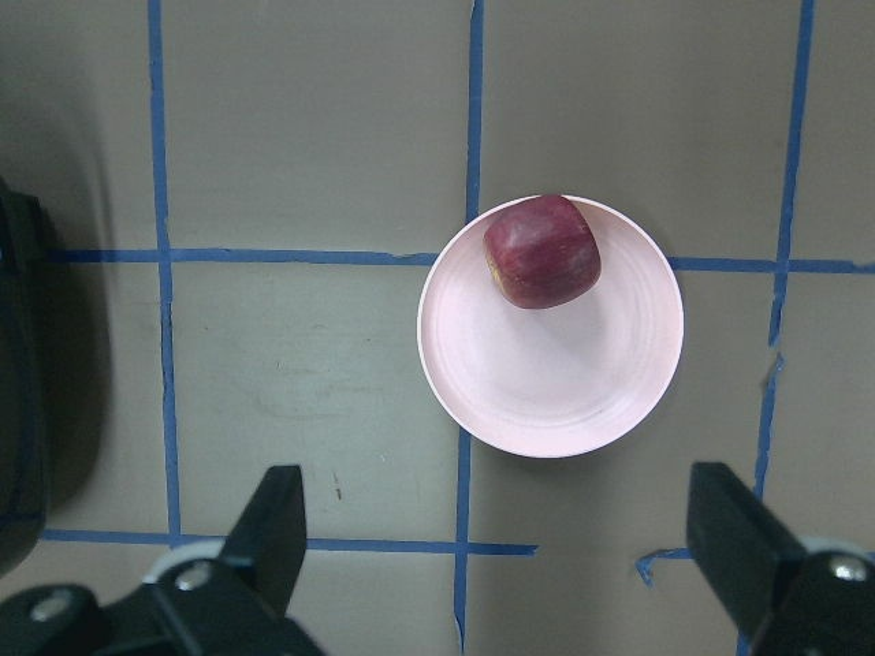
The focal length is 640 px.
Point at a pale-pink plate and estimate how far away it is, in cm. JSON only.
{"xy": [547, 390], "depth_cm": 50.4}
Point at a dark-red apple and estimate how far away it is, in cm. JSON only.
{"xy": [542, 252], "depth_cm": 41.6}
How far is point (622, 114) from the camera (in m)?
0.48
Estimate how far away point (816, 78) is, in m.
0.47
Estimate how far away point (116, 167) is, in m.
0.49
